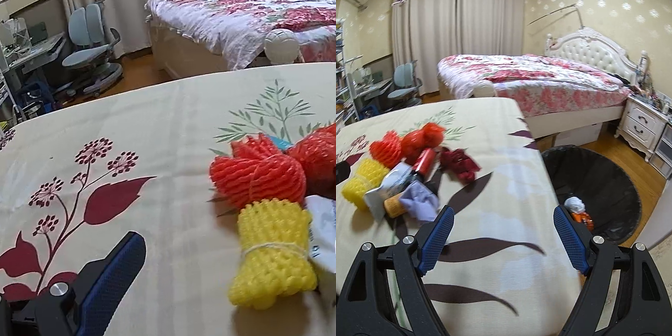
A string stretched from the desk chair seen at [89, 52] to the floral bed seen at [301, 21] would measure 205 cm.
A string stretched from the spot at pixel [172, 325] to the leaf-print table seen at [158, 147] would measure 21 cm.
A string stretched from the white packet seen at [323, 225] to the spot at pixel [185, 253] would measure 11 cm.
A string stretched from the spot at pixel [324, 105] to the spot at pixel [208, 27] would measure 71 cm.
